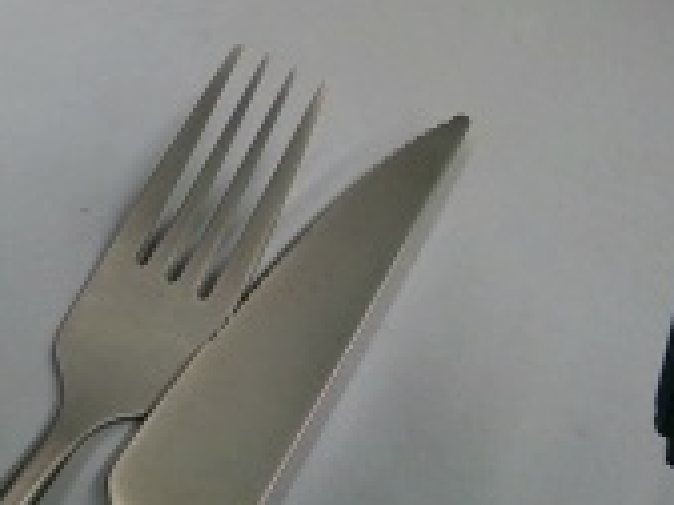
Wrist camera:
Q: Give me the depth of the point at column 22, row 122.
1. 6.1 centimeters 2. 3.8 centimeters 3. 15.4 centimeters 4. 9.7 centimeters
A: 3
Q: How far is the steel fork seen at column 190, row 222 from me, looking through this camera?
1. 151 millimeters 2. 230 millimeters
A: 1
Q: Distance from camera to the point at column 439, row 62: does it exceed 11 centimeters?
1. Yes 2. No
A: 1
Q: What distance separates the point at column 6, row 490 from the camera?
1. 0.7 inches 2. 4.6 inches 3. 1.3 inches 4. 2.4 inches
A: 2
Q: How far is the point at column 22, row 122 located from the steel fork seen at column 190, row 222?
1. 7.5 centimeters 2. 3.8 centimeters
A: 2
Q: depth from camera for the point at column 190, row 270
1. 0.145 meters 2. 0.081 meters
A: 1
